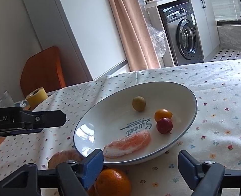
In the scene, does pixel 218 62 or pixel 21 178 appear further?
pixel 218 62

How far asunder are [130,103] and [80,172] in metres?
0.28

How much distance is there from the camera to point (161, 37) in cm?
150.5

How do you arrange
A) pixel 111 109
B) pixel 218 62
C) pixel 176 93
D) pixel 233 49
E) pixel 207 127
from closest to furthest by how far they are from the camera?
pixel 207 127, pixel 176 93, pixel 111 109, pixel 218 62, pixel 233 49

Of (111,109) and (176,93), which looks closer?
(176,93)

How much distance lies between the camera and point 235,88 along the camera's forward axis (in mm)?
309

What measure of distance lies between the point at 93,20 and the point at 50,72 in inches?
17.36

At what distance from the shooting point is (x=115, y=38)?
4.158 ft

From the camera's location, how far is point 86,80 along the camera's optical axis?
3.963 ft

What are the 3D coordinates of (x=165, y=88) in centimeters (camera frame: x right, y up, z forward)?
(8.3, 1.8, 34.6)

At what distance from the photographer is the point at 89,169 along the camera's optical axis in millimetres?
104

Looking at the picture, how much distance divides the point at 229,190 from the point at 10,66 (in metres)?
1.53

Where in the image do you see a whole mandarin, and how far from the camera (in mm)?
[113, 185], 195 mm

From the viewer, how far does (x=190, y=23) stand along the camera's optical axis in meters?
1.83

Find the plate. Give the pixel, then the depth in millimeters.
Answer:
[185,95], 299 millimeters

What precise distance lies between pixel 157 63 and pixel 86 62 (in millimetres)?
575

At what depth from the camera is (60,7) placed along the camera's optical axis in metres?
0.99

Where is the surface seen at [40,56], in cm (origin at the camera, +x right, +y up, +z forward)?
(-59.7, 31.2, 129.3)

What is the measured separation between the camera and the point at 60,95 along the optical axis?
646mm
